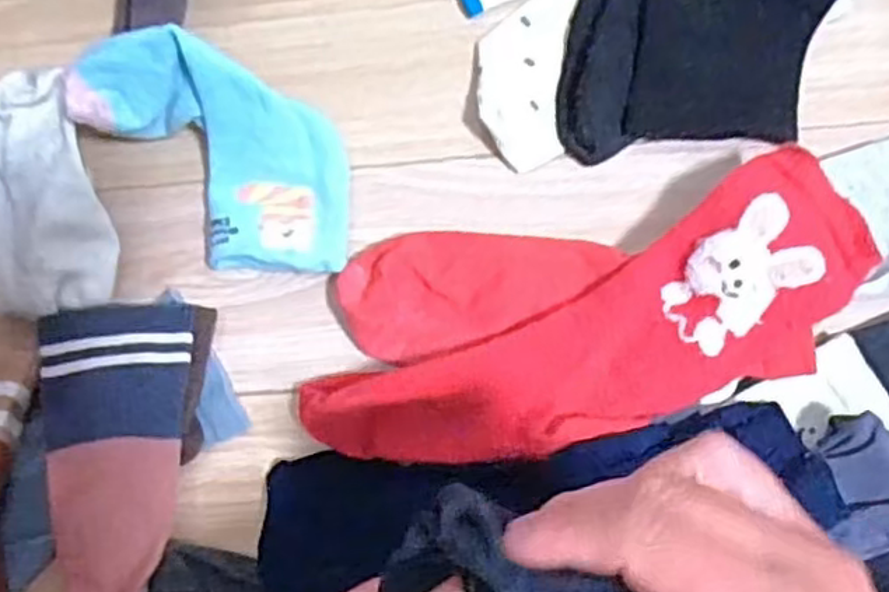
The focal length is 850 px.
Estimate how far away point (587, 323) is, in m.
0.411
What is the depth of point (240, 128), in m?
0.421
